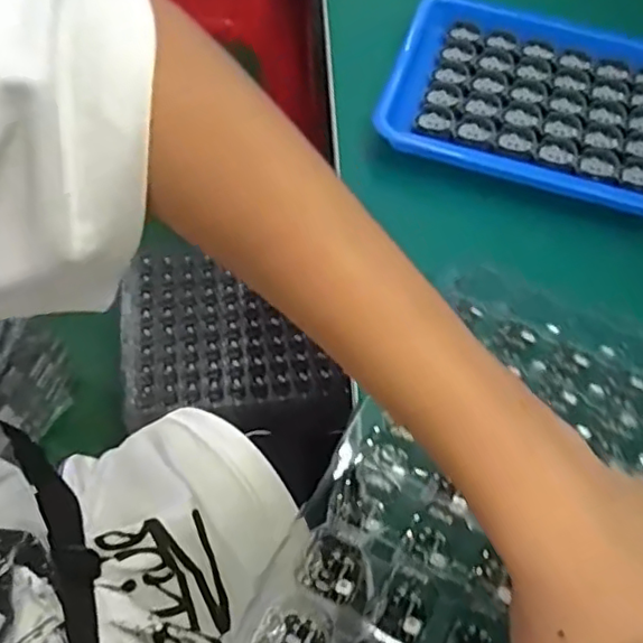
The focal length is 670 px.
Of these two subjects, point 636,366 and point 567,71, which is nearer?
point 636,366

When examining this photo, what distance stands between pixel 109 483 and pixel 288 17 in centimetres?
86.1

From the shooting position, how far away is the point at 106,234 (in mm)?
219

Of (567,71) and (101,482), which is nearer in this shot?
(101,482)

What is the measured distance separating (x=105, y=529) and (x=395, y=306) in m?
0.30

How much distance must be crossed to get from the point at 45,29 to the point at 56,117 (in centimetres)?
2.5

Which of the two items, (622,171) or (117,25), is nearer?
(117,25)

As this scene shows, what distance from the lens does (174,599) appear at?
1.396 ft

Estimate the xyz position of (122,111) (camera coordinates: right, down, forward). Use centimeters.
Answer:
(-6.0, -6.3, 20.3)

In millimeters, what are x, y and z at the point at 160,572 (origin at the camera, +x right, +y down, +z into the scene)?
(-102, 159, 422)

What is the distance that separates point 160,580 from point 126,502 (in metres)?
0.05

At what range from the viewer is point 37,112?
0.617 feet

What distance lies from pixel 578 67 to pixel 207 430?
39.5cm

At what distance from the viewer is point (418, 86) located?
50.0 centimetres

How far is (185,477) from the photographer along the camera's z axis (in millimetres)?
440

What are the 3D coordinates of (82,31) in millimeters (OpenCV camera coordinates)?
(-70, -85, 198)

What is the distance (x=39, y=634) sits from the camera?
1.156 ft

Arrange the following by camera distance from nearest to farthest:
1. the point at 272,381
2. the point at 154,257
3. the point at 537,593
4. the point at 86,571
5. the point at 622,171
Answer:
the point at 537,593
the point at 86,571
the point at 622,171
the point at 272,381
the point at 154,257

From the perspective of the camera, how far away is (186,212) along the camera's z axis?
0.21 metres

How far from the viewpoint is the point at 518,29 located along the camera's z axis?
1.735 feet

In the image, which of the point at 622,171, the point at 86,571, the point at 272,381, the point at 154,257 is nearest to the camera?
the point at 86,571

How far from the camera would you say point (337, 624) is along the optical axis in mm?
268

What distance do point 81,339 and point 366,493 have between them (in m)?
0.94
